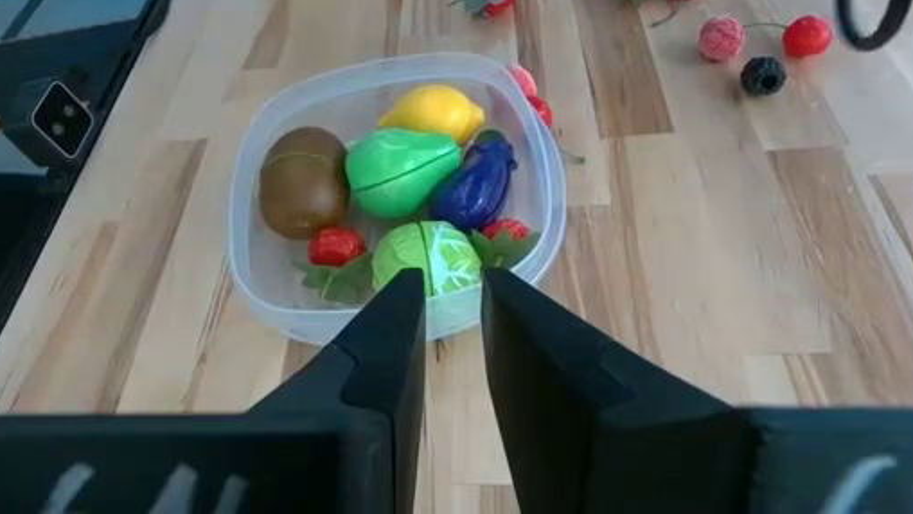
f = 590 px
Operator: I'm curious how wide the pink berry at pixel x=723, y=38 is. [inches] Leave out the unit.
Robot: 1.1
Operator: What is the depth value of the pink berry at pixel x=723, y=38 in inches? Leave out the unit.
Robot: 14.4
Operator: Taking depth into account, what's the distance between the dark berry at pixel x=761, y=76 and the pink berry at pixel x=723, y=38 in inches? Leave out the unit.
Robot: 1.5
